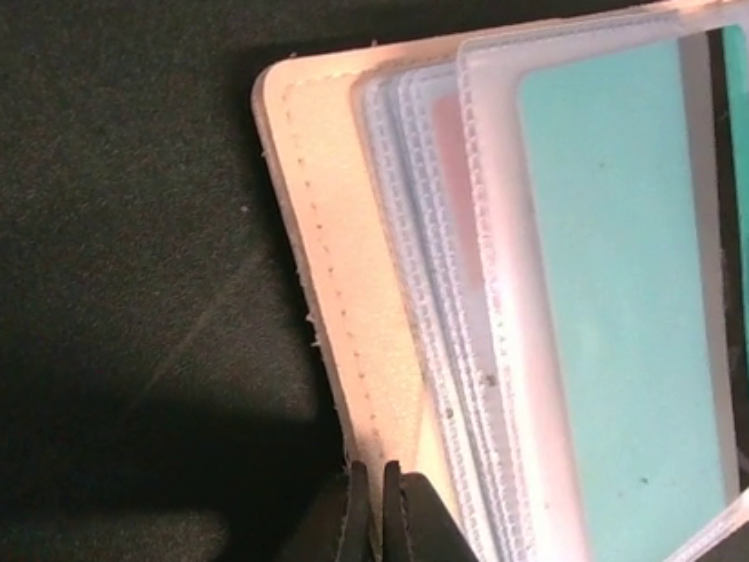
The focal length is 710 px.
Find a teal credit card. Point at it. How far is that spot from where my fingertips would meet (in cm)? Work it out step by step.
Where the fingertips would meet: at (376, 508), depth ≈ 9.6 cm
Teal credit card: at (637, 135), depth ≈ 11.3 cm
Forward = object depth - fingertip depth = 11.3 - 9.6 = 1.7 cm
Right of the fingertips ≈ 4.2 cm
Down from the fingertips ≈ -5.3 cm
Distance = √(forward² + right² + down²) = √(1.7² + 4.2² + (-5.3)²) = 7.0 cm
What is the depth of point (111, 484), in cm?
8.5
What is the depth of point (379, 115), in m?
0.096
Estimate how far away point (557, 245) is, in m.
0.108
